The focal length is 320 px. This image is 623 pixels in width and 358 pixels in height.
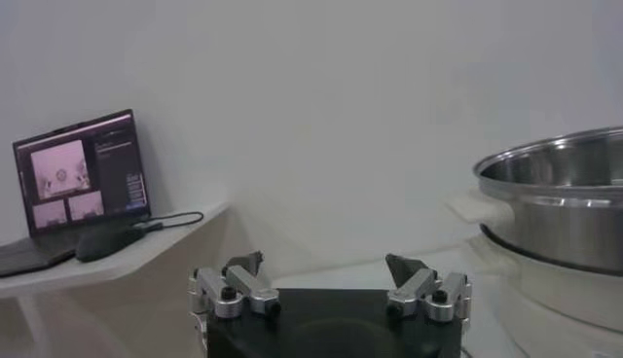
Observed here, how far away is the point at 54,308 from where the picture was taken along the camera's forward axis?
905 millimetres

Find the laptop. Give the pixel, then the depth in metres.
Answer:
[79,179], 0.800 metres

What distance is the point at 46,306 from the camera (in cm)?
90.8

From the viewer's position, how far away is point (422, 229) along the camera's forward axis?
69.2cm

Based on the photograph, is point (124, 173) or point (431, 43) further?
point (124, 173)

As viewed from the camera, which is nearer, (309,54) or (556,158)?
(556,158)

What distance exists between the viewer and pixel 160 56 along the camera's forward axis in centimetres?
75.3

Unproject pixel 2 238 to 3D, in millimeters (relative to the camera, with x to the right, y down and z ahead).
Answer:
(-891, 167, 911)

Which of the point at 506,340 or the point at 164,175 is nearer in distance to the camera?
the point at 506,340

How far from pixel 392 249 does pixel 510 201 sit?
0.413 meters

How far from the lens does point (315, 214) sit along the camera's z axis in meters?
0.735

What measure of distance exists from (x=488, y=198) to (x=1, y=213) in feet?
3.992

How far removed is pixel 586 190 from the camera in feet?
0.824

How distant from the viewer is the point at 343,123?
693mm

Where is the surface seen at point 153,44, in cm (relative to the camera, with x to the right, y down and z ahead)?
(-37.9, -32.2, 75.2)

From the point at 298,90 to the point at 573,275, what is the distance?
0.572 meters

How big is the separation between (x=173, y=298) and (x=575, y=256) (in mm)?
853

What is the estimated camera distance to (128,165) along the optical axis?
30.28 inches
